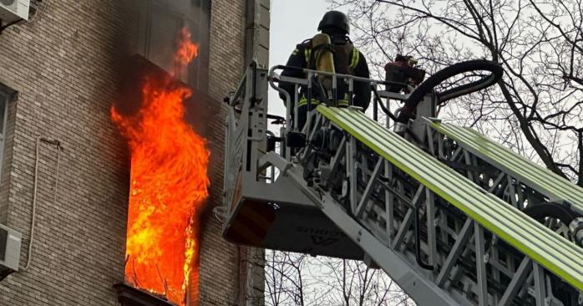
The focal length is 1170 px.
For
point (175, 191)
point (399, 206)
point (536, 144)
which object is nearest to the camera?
point (399, 206)

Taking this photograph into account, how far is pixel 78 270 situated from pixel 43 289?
1.99ft

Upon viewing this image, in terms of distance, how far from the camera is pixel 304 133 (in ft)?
34.0

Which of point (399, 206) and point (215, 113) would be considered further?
point (215, 113)

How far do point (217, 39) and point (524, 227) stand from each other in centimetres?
1020

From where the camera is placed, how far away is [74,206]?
13594mm

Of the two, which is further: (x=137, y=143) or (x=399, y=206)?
(x=137, y=143)

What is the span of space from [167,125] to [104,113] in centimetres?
130

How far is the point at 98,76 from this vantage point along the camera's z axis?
573 inches

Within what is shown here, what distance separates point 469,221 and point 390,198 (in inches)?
50.9

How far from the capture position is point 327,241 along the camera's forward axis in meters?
11.0

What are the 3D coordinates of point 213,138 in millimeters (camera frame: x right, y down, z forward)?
(-1071, -200, 16000)

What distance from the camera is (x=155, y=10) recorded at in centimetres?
1586

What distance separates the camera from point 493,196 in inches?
310

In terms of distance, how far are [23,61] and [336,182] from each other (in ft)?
18.3

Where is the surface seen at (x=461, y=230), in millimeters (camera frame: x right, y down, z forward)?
(1120, 509, 7691)

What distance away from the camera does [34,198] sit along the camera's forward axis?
13023 mm

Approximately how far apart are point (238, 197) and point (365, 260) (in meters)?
2.08

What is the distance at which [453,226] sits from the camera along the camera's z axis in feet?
28.0

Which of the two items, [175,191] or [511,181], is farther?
[175,191]

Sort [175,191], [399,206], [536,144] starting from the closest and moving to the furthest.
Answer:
[399,206]
[536,144]
[175,191]

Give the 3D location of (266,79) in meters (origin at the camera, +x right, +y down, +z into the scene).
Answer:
(-0.24, -0.70, 11.03)

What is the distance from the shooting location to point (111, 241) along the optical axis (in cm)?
1396
